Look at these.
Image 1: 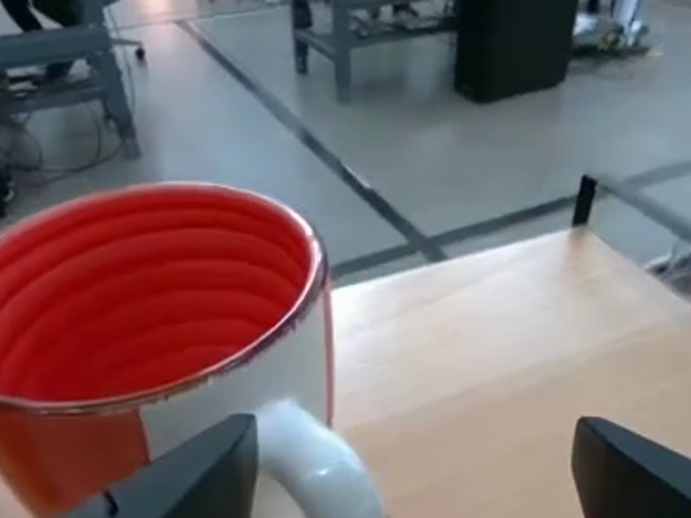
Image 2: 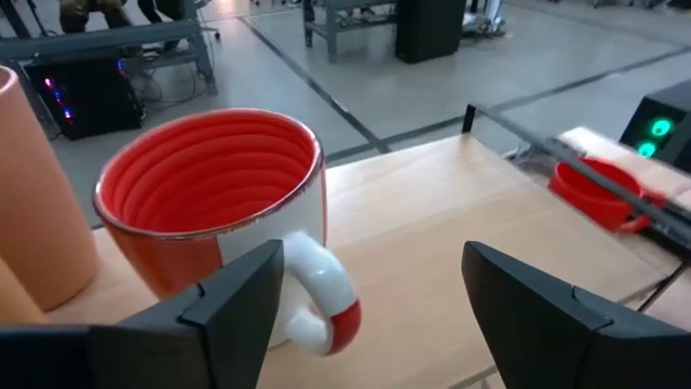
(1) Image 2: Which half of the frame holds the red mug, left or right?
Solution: left
